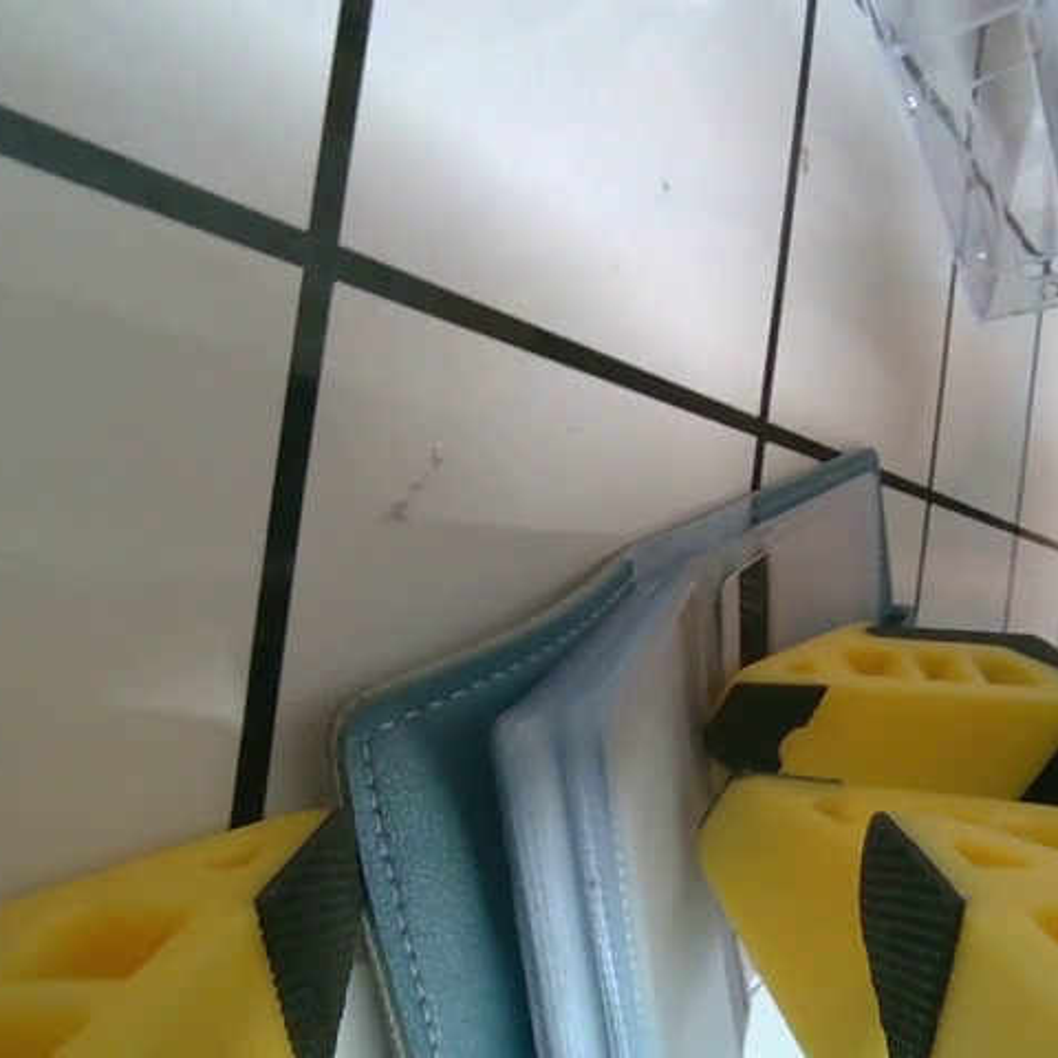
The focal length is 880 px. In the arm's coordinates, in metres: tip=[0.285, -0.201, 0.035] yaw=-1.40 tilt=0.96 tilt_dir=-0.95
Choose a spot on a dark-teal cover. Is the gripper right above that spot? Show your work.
Dark-teal cover: pixel (417, 849)
Where the gripper would land: (546, 828)
Offset right in the picture: about -0.010 m
Offset up in the picture: about -0.001 m
Picture right, in the arm's axes = (cos(yaw), sin(yaw)) = (cos(-1.40), sin(-1.40)) = (0.170, -0.985)
Picture up, in the arm's axes = (-sin(yaw), cos(yaw)) = (0.985, 0.170)
Move = offset right * picture right + offset up * picture up = -0.010 * (0.170, -0.985) + (-0.001) * (0.985, 0.170) = (-0.003, 0.010) m
Goal = tip + move = (0.285, -0.201) + (-0.003, 0.010) = (0.282, -0.191) m
Distance to move = sqrt((-0.003)^2 + 0.010^2) = 0.010 m
Lined up (within 0.02 m)? 0.010 < 0.02, so yes
